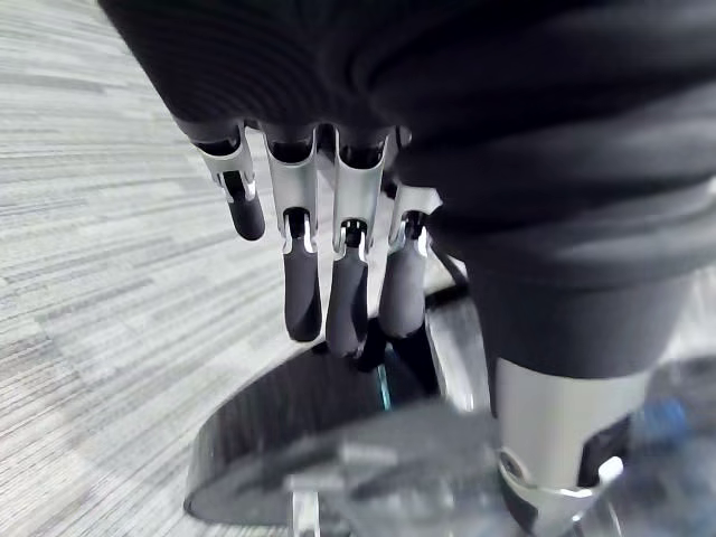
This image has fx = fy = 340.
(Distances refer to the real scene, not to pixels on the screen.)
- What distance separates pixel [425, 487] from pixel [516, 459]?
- Estimated: 13.8 cm.
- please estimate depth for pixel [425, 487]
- It's roughly 21.4 cm from the lens.
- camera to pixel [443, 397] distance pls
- Approximately 15.4 cm.
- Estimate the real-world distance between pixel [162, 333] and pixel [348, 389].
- Looks like 48.9 cm.
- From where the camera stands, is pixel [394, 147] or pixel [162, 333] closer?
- Pixel [394, 147], I think.
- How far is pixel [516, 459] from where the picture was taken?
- I'd estimate 10.0 cm.
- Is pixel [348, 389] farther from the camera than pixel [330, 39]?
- Yes.
